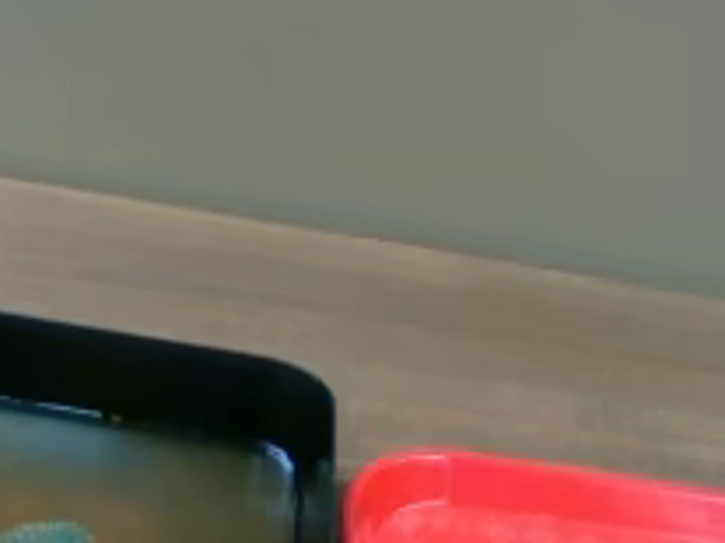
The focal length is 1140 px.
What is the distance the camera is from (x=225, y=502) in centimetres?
38.6

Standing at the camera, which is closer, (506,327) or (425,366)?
(425,366)

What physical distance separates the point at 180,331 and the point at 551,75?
9.63 inches

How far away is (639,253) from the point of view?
0.657 meters

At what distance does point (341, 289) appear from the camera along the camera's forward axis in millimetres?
568

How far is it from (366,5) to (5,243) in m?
0.214

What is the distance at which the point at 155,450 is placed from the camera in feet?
1.316

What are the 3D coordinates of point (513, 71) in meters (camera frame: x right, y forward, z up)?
(0.077, 0.604, 0.102)

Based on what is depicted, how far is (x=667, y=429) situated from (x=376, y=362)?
134 millimetres

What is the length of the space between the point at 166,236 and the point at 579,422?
22.7 cm

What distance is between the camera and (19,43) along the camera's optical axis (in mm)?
579

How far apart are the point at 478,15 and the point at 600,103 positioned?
83 millimetres

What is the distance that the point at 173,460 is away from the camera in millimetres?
399

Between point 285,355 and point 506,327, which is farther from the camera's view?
point 506,327

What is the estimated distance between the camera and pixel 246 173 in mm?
620

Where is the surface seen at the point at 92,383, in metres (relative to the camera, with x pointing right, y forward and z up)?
(-0.097, 0.403, -0.041)

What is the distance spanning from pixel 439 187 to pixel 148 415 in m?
0.270

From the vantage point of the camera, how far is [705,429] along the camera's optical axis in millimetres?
520

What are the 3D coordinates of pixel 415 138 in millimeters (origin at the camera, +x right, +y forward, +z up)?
(27, 617, 70)

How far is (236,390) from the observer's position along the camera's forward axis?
40.5 cm
